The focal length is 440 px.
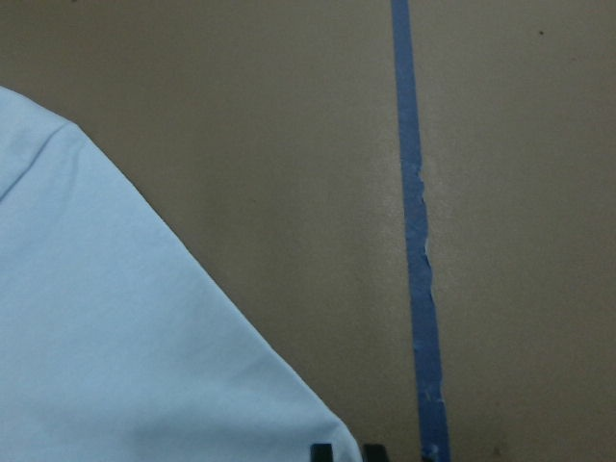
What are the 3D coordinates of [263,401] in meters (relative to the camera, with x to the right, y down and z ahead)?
(-0.018, 0.067, 0.173)

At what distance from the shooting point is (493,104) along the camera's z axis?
0.229 metres

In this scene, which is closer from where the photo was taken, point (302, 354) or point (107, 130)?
point (302, 354)

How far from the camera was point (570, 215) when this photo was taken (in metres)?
0.197

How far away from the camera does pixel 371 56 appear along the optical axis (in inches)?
9.95

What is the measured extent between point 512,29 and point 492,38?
14mm

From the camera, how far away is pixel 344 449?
161 millimetres

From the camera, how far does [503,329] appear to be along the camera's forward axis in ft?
0.581

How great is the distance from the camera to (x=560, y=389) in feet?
0.542

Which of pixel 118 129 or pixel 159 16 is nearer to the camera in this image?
pixel 118 129

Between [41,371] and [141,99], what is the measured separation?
151 mm

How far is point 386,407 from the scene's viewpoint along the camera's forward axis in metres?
0.168

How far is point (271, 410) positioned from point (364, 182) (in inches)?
4.33

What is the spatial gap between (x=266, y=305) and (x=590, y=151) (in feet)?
0.553

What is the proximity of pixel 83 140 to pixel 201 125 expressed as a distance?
0.065m

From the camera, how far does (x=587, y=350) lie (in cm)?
17.0

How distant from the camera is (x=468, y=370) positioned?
171mm

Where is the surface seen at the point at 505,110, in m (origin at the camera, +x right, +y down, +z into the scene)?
(0.100, -0.061, 0.226)

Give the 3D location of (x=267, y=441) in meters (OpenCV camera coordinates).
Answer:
(-0.016, 0.079, 0.167)

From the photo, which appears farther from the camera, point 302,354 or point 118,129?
point 118,129

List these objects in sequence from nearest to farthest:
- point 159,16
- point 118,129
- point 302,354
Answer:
point 302,354, point 118,129, point 159,16

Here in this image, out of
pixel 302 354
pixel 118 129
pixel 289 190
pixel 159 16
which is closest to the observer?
pixel 302 354
